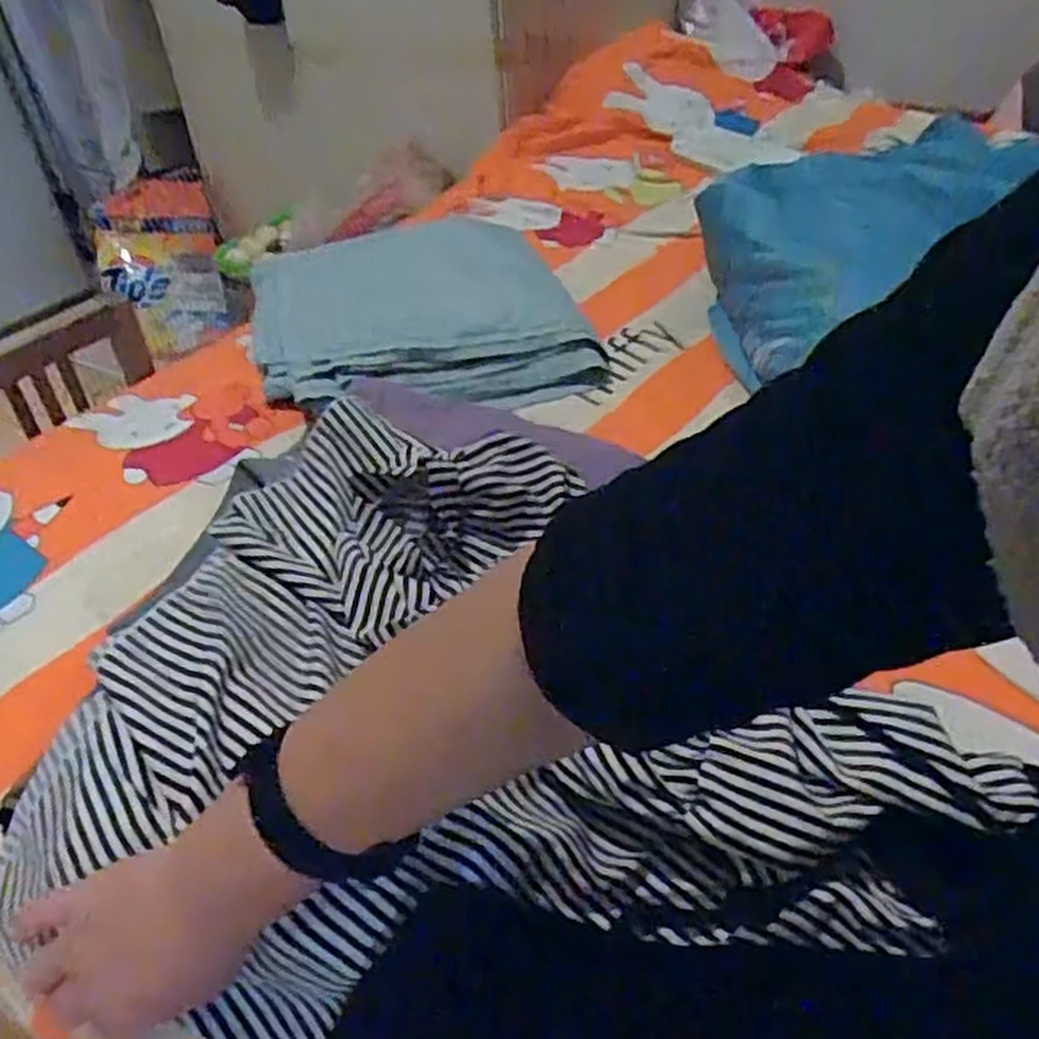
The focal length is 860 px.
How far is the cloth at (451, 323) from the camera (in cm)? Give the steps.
Endpoints: (251, 345), (600, 341)
Physical size ~ 37.3 cm
Size in the image = sqrt((600 - 251)**2 + (345 - 341)**2) = 349 px
Depth = focal length * physical size / size in the image = 860 * 37.3 / 349 = 91.9 cm
